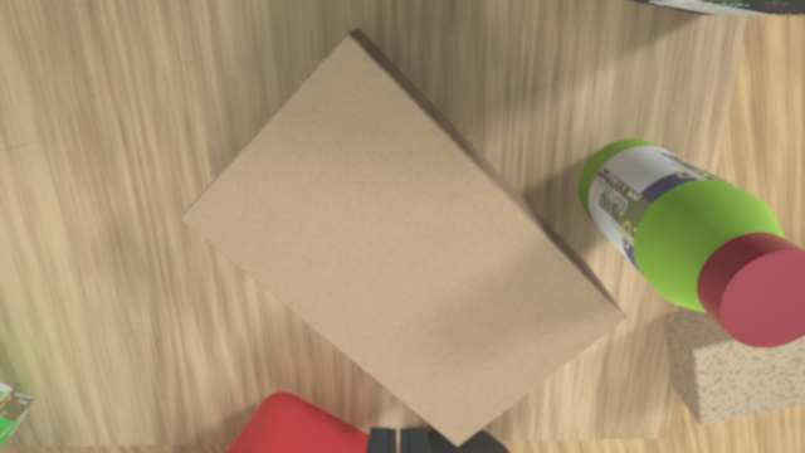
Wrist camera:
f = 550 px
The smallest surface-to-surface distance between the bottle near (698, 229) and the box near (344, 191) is 16 mm.
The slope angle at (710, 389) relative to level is 0°.
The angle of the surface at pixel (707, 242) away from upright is 21°.
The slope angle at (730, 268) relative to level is 89°.
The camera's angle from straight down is 21°.
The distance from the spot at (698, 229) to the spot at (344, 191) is 117 mm.
